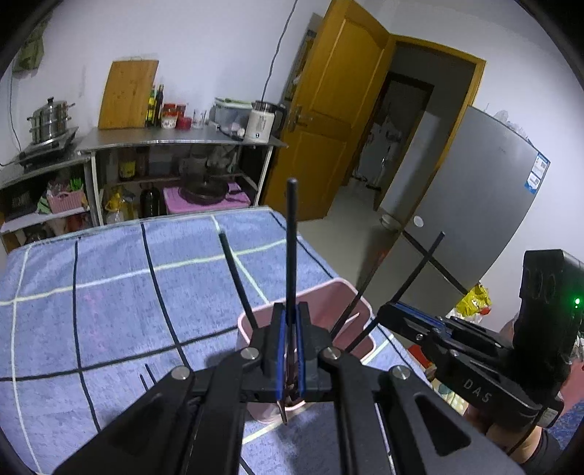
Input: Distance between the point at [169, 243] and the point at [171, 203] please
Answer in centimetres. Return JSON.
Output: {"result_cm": 92.0}
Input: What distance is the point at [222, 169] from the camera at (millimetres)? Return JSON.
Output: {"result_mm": 1431}
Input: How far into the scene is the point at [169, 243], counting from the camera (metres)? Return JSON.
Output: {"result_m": 0.405}
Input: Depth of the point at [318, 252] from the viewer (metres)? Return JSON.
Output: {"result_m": 1.765}
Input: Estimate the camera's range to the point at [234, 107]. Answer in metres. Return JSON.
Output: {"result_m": 1.110}
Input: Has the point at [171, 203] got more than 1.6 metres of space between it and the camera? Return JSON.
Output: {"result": false}
